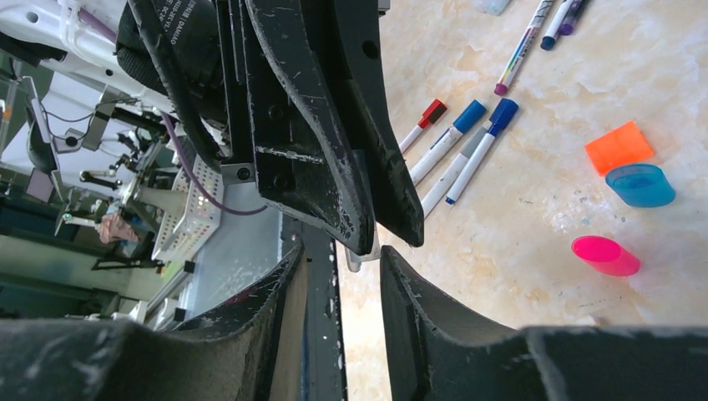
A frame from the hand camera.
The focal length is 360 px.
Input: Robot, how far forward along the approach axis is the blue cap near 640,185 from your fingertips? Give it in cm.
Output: 5.5 cm
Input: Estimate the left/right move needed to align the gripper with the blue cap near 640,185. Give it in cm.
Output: right by 16.3 cm
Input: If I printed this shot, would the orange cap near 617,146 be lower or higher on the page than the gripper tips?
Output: higher
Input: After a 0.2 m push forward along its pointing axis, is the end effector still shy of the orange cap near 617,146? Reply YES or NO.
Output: NO
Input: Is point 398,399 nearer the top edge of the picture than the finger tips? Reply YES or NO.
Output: NO
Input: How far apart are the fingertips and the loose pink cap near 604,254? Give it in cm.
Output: 15.2 cm
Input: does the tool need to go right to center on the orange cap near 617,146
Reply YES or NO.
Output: YES
